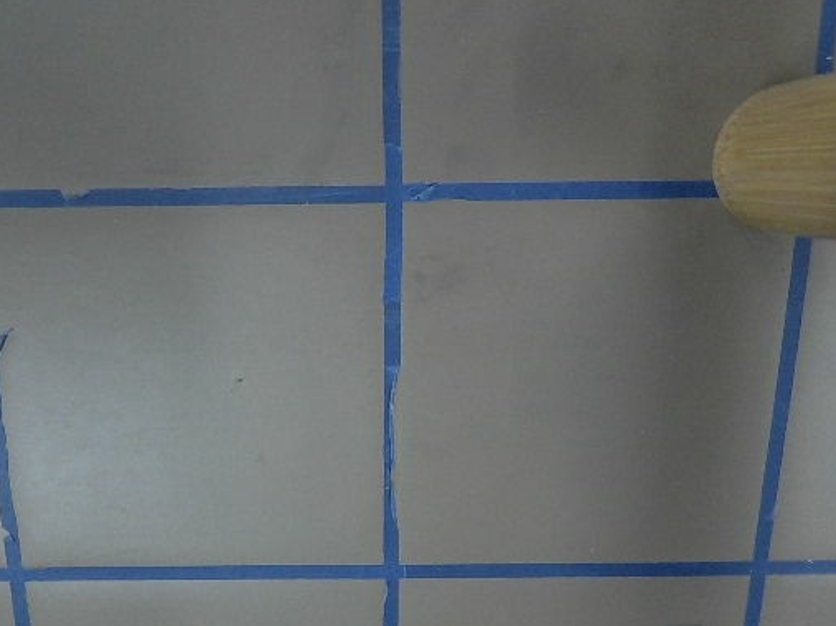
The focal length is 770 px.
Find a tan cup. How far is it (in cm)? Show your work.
Position in the image: (784, 158)
Endpoints: (803, 79), (803, 234)
Span in the image = 234 - 79 = 155 px
Real span ~ 7.9 cm
Distance = focal length * real span / span in the image = 770 * 7.9 / 155 = 39.2 cm
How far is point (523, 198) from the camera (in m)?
0.43
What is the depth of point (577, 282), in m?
0.45
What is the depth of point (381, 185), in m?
0.43
